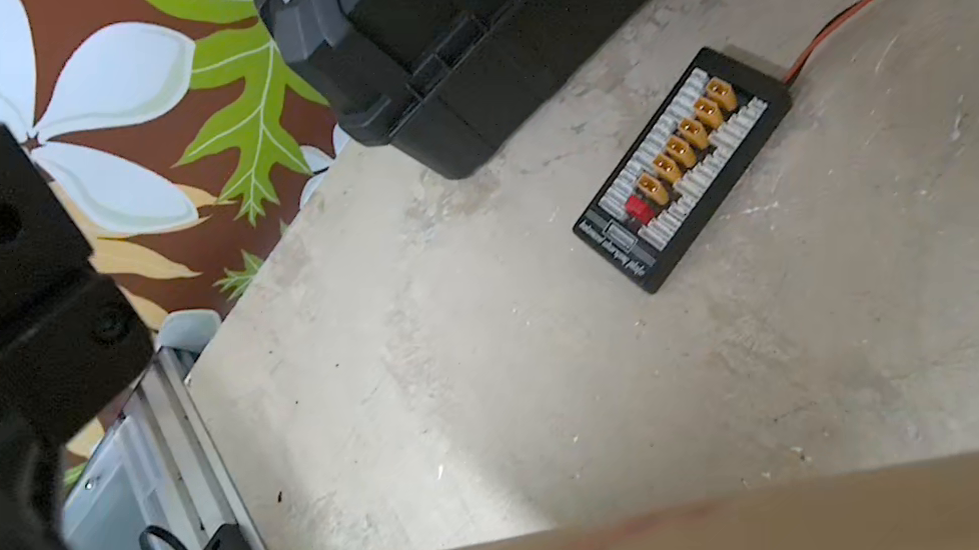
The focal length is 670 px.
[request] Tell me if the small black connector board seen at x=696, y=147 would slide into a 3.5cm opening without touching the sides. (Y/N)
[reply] N
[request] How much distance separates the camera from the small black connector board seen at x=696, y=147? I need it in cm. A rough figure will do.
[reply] Maybe 42cm.
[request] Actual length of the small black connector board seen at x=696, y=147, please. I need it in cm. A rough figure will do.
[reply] My estimate is 14cm.
